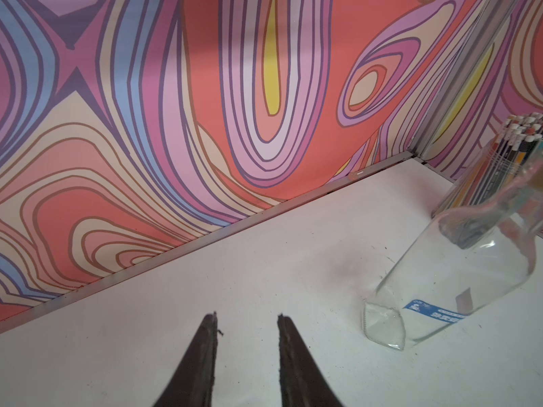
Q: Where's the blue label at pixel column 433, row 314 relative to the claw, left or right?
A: That's right.
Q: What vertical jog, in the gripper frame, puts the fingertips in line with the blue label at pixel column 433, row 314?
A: It's 0.100 m down in the gripper's frame.
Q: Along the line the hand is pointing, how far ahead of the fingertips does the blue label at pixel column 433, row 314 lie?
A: Something like 0.084 m.
